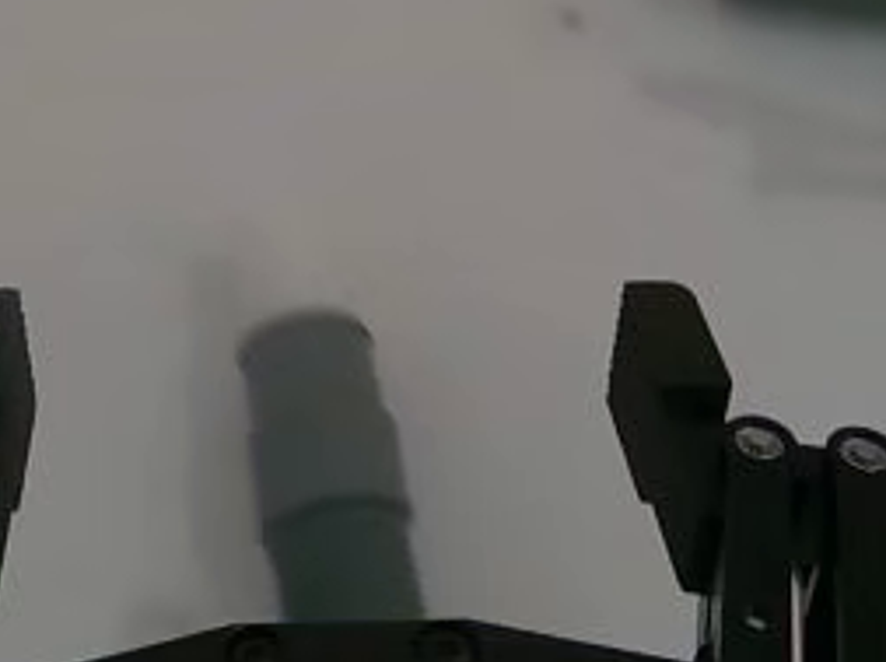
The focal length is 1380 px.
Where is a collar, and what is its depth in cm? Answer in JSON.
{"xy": [323, 439], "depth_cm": 26.4}
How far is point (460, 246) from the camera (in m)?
0.292
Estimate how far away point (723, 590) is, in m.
0.127
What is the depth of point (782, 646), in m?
0.119
